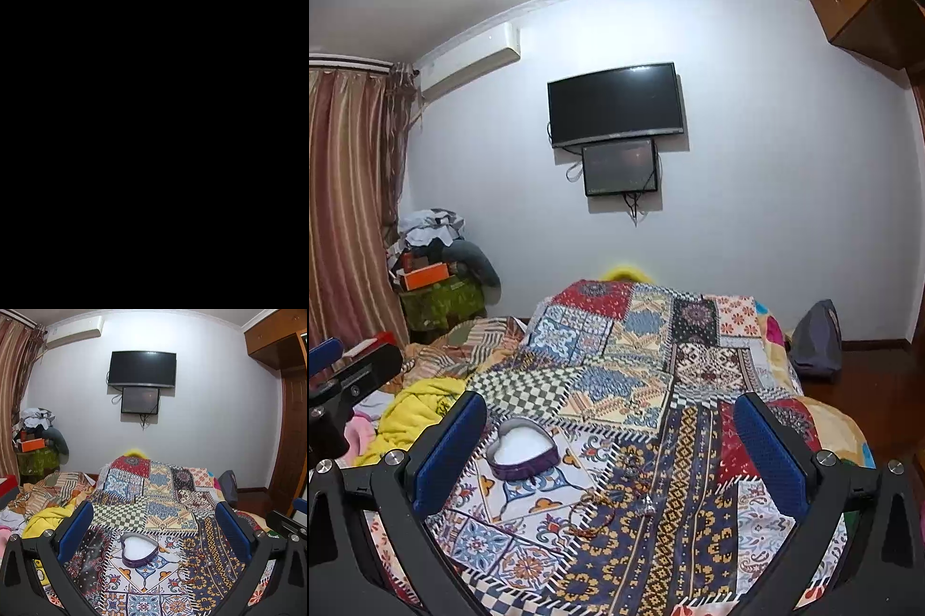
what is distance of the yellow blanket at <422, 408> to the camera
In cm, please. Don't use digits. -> Fifty-four centimetres.
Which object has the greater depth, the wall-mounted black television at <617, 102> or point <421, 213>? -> Point <421, 213>.
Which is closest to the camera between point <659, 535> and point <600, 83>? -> Point <659, 535>.
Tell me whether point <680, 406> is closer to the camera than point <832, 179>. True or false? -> True.
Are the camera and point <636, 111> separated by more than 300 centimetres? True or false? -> False.
